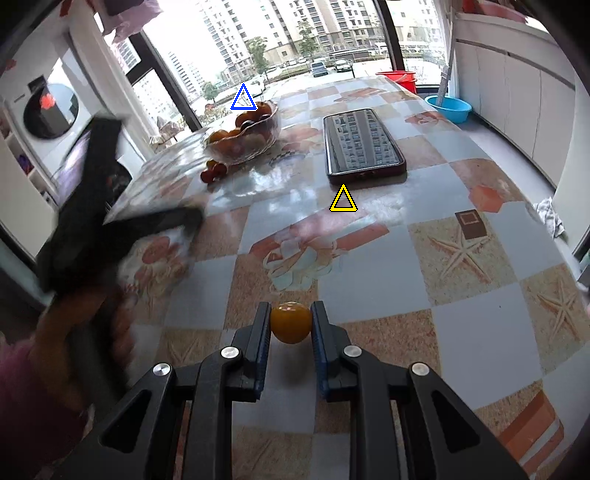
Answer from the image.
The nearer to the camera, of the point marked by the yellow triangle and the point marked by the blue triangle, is the point marked by the yellow triangle.
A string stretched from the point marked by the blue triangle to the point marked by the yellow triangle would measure 3.39 metres.
